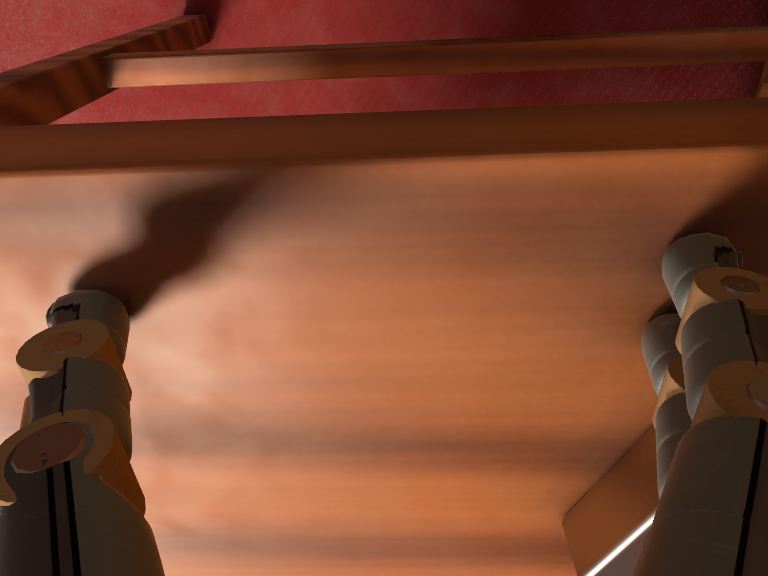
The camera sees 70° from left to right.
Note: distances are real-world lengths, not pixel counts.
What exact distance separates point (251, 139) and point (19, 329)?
7.1 centimetres

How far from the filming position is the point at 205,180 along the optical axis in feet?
0.35

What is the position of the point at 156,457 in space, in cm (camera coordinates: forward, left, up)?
(14.9, 6.2, -4.6)

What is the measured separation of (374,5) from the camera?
740 millimetres

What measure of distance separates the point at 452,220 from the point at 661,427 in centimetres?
5.4

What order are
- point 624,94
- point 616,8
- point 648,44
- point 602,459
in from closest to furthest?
point 602,459, point 648,44, point 616,8, point 624,94

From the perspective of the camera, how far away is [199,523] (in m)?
0.16

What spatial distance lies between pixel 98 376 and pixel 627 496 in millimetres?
125

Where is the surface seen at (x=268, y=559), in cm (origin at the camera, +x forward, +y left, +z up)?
(17.4, 3.7, -8.7)

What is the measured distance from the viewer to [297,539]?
16.8 centimetres

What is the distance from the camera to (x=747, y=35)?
45.9cm

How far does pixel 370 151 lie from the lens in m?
0.11

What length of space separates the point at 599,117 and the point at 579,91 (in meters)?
0.76

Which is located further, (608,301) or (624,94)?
(624,94)

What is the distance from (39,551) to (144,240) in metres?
0.07

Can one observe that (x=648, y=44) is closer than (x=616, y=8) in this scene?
Yes

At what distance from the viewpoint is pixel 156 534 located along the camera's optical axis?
6.60 inches

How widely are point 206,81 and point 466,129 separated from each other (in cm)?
43.5

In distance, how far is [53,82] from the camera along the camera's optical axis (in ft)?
1.35

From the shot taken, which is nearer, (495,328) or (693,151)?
(693,151)

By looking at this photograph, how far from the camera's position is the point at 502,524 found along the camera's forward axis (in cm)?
16.3

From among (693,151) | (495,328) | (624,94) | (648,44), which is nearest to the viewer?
(693,151)

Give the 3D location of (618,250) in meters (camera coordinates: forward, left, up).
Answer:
(0.113, -0.049, 0.008)
